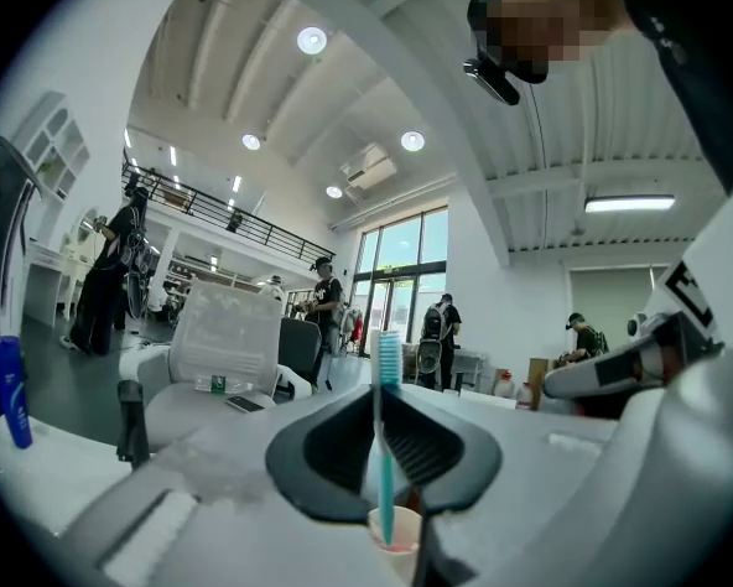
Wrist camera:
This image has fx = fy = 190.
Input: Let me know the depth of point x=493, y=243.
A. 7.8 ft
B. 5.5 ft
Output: A
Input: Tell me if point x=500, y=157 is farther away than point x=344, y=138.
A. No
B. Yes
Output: A
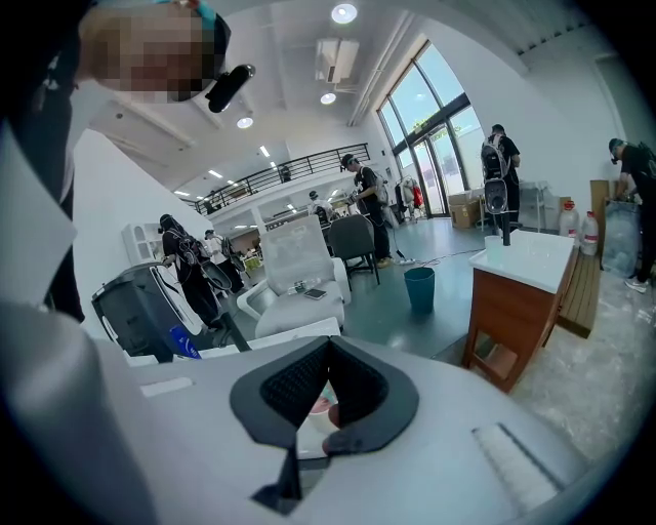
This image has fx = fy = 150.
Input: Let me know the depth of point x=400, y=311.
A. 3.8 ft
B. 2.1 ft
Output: A
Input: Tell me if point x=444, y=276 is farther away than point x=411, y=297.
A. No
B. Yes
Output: B
